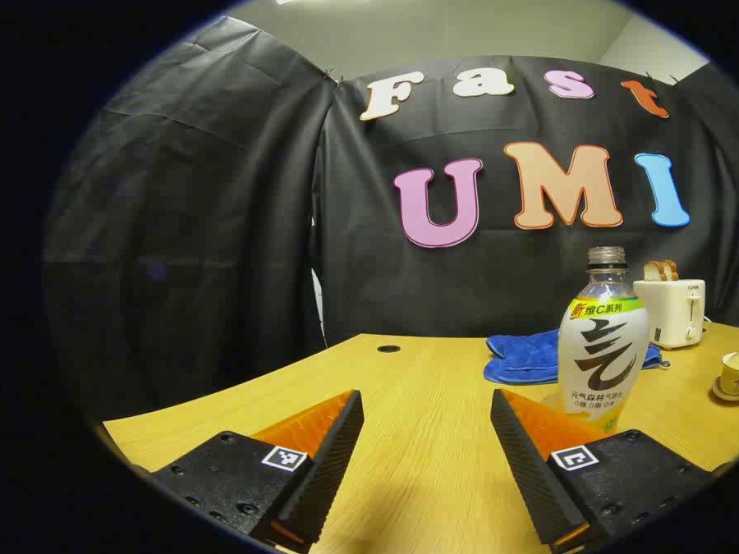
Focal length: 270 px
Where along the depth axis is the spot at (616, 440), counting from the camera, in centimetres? 4.3 centimetres
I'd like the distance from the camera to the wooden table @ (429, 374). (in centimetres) 43.7 centimetres
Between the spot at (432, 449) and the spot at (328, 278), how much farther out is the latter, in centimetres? 66.3 centimetres
